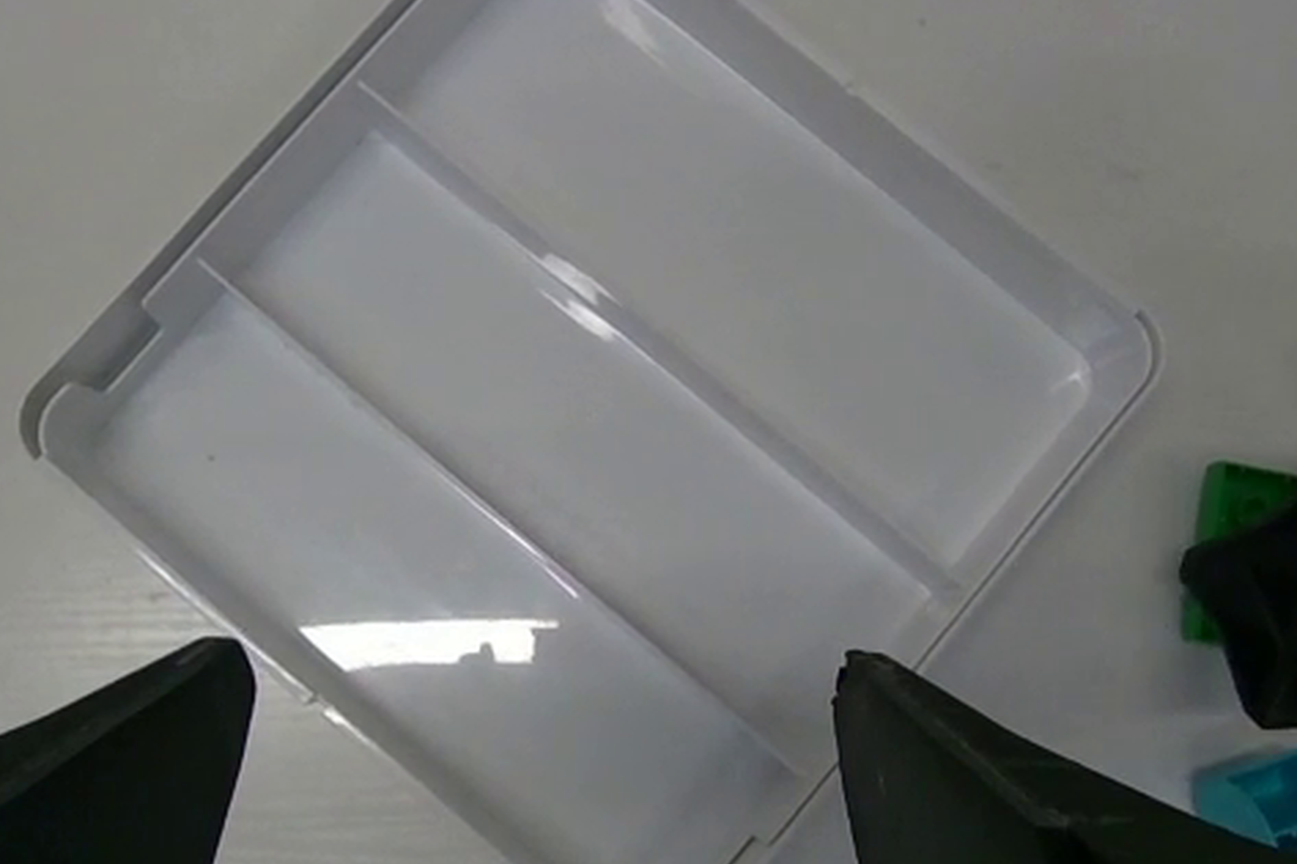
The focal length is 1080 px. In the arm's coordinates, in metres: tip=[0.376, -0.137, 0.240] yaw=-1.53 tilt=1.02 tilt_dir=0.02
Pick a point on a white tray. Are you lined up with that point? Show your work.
White tray: at (632, 432)
Going straight down, the gripper lands at: (539, 685)
Gap right in the picture ≈ 0.031 m
Gap up in the picture ≈ 0.088 m
Picture right, in the arm's axes = (cos(yaw), sin(yaw)) = (cos(-1.53), sin(-1.53)) = (0.041, -0.999)
Picture up, in the arm's axes = (-sin(yaw), cos(yaw)) = (0.999, 0.041)
Move = gap right · picture right + gap up · picture up = 0.031 · (0.041, -0.999) + 0.088 · (0.999, 0.041) = (0.089, -0.027) m
Goal = tip + move = (0.376, -0.137) + (0.089, -0.027) = (0.465, -0.164) m
Distance to move = √(0.089² + (-0.027)²) = 0.093 m
Lined up (within 0.02 m)? 0.093 ≥ 0.02, so no
